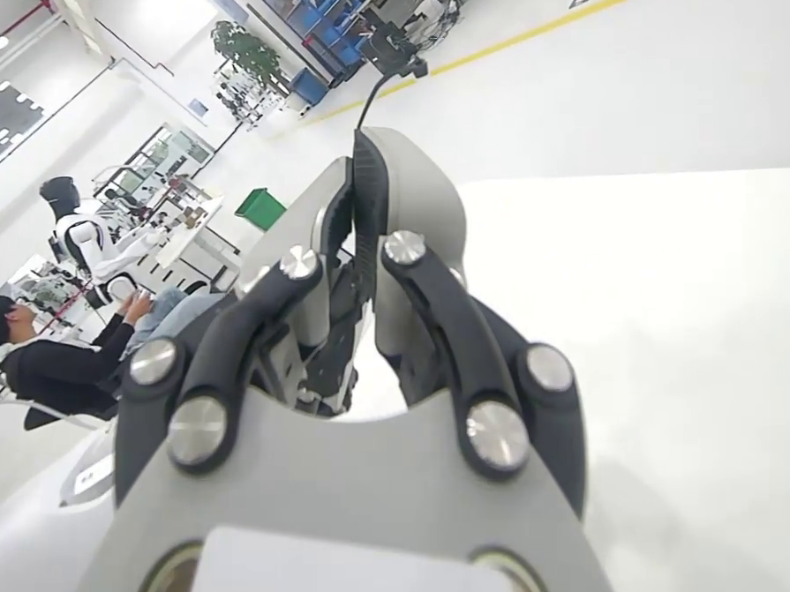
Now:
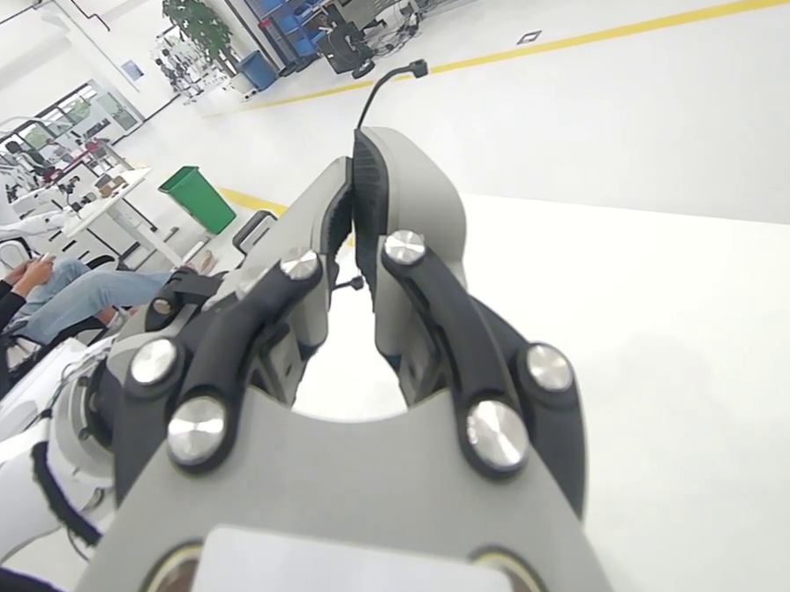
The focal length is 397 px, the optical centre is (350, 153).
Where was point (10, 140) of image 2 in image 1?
[107, 188]
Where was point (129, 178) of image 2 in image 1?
[208, 207]
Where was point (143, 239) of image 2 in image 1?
[228, 262]
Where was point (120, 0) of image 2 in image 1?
[178, 46]
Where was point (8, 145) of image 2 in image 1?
[106, 192]
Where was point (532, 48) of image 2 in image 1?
[585, 9]
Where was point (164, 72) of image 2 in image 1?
[225, 104]
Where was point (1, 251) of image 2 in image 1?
[112, 287]
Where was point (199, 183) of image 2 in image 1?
[270, 202]
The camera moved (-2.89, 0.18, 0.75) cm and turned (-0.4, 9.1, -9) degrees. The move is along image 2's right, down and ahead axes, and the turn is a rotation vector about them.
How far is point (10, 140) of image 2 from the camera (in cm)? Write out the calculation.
Same point in image 1: (107, 188)
Lens distortion: small
Without the rotation = (107, 188) rotated by (0.4, -9.1, 9) degrees = (8, 141)
Shift in x = 8 - 10 = -2 px, too small to triangulate
Depth by eye ≈ 516.6 cm
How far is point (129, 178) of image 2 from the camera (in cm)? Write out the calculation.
Same point in image 1: (208, 207)
Lens distortion: small
Without the rotation = (208, 207) rotated by (0.4, -9.1, 9) degrees = (125, 178)
Shift in x = 125 - 129 = -4 px, too small to triangulate
Depth by eye ≈ 260.2 cm
